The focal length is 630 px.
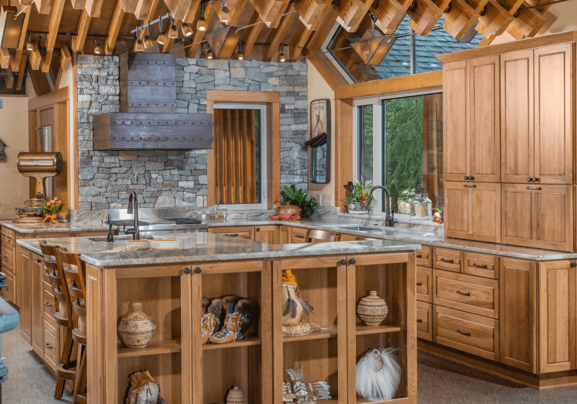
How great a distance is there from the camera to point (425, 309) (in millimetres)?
5367

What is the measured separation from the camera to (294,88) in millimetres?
8148

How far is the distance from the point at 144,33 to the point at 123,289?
3677 millimetres

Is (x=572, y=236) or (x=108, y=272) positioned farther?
(x=572, y=236)

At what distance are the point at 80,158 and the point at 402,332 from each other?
186 inches

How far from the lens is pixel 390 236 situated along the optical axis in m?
5.85

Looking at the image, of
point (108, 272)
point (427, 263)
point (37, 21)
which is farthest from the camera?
point (37, 21)

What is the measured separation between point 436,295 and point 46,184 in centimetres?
563

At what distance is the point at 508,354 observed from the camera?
4629 mm

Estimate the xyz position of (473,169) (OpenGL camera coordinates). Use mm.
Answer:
(1536, 274, -5203)

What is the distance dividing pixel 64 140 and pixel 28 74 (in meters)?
1.74

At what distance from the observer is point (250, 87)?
7.95 metres

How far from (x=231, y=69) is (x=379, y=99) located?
1.93 m

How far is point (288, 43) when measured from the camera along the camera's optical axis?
799 centimetres

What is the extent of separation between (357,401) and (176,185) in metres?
4.60

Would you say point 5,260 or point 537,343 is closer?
point 537,343

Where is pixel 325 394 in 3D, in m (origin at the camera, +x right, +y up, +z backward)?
(0.22, -1.13, -3.67)

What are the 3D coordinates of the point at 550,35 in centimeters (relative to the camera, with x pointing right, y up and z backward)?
(189, 120, -453)

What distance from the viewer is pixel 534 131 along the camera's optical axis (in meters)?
4.69

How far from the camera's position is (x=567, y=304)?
4.50 metres

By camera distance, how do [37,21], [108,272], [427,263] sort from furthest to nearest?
[37,21]
[427,263]
[108,272]

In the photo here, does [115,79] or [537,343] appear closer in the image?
[537,343]

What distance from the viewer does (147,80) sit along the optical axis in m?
7.12
